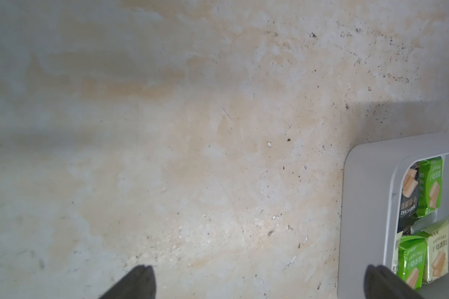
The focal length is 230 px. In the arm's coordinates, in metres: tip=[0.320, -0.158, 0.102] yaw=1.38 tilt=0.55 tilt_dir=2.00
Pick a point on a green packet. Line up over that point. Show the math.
Green packet: at (425, 203)
Going straight down, the gripper lands at: (196, 189)
Error right in the picture ≈ 0.260 m
Error up in the picture ≈ -0.052 m
Picture right, in the arm's axes = (cos(yaw), sin(yaw)) = (cos(1.38), sin(1.38)) = (0.190, 0.982)
Picture up, in the arm's axes = (-sin(yaw), cos(yaw)) = (-0.982, 0.190)
Move = error right × picture right + error up × picture up = 0.260 × (0.190, 0.982) + (-0.052) × (-0.982, 0.190) = (0.100, 0.245) m
Target = tip + move = (0.320, -0.158) + (0.100, 0.245) = (0.420, 0.087) m
Distance to move = √(0.100² + 0.245²) = 0.265 m
Already lined up (within 0.02 m)? 0.265 ≥ 0.02, so no
